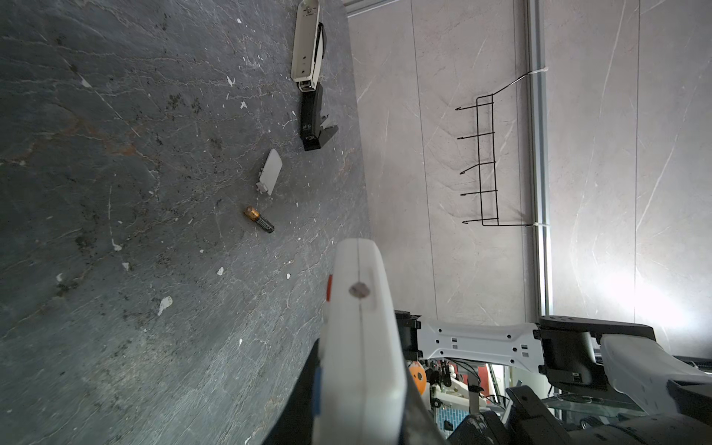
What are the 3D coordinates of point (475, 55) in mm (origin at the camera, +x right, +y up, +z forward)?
(329, 397, 685)

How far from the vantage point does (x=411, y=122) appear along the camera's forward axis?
29.80 inches

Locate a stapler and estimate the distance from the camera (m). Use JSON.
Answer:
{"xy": [312, 77], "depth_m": 0.396}

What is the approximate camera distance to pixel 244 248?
10.40 inches

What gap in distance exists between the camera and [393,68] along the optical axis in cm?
74.9

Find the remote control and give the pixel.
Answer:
(361,346)

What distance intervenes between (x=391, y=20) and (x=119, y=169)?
2.607ft

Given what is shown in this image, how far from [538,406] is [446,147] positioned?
681 millimetres

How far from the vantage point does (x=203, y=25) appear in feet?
0.769

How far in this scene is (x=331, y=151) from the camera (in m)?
0.518

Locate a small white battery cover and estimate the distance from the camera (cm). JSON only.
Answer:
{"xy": [270, 171], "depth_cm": 30.9}

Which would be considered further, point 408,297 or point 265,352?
point 408,297

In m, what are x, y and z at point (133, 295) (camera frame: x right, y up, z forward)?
(-0.147, -0.053, 0.166)

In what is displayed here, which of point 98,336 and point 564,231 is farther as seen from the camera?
point 564,231

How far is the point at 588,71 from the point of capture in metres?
0.620

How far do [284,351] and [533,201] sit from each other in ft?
2.321

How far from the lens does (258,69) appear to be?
1.011 ft

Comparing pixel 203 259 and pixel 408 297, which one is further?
pixel 408 297

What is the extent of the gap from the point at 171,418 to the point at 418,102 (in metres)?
0.784

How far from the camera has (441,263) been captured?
79.2cm
